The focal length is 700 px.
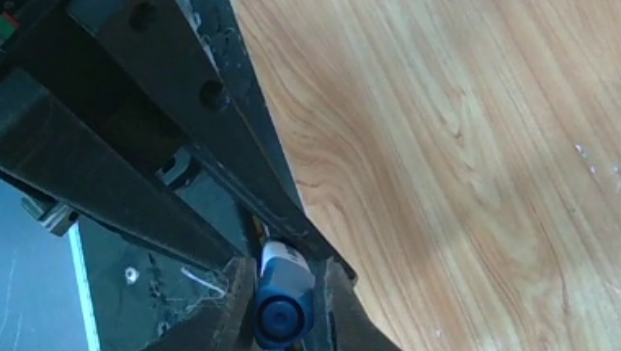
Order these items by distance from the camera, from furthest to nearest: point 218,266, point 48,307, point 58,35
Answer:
point 48,307 → point 218,266 → point 58,35

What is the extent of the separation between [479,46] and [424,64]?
26 mm

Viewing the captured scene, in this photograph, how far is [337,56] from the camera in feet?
1.09

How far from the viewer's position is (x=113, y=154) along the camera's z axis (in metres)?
0.18

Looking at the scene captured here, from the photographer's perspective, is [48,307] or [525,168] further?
[48,307]

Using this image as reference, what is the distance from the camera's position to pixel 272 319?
12.9cm

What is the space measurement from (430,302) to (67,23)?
0.565 ft

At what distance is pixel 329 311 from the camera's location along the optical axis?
11.1cm

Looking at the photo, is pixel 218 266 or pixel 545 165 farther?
pixel 545 165

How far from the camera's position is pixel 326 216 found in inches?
12.41

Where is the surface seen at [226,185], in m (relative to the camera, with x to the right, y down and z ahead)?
(-0.024, 0.003, 0.205)

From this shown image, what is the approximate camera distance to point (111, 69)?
181 mm

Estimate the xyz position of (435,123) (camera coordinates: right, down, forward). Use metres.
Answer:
(0.052, -0.021, 0.290)

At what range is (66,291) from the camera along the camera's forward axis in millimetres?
423

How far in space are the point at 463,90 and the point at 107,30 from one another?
164 mm

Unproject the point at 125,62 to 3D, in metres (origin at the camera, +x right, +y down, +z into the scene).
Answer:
(-0.045, -0.027, 0.171)

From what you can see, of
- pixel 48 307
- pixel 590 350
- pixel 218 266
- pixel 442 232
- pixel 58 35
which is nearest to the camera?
pixel 58 35

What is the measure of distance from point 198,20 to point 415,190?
0.614 feet

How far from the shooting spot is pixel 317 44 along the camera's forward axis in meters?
0.34

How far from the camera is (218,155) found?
19.7 centimetres

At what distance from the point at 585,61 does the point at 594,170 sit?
41 millimetres

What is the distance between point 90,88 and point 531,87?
16.6cm

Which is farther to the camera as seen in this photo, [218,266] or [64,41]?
[218,266]
